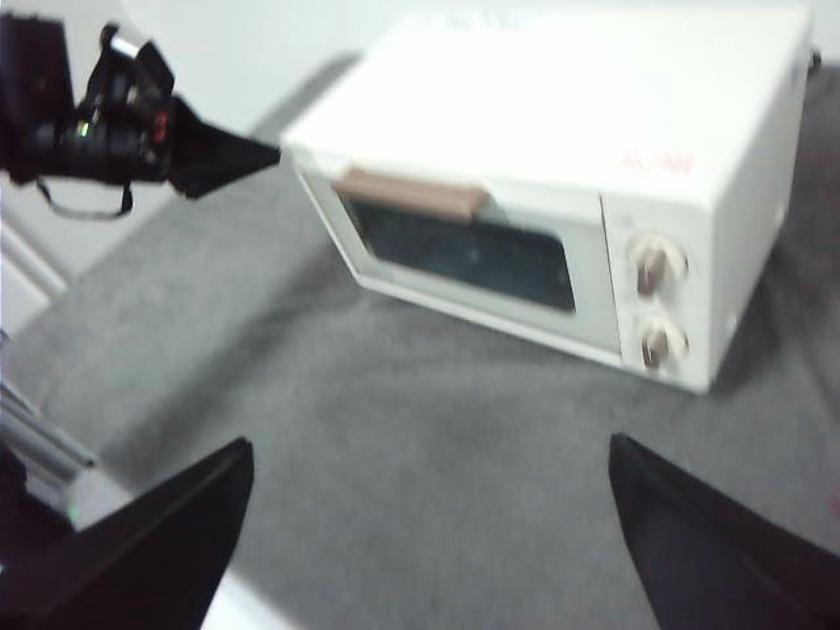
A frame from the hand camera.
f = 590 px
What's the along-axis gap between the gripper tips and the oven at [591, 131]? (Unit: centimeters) ~30.2 cm
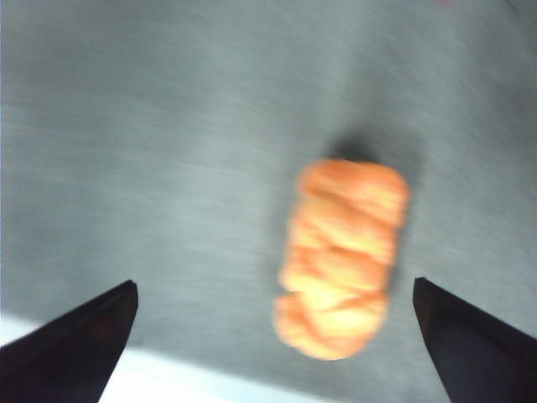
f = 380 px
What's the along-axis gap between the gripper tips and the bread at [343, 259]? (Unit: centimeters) ~7.4 cm
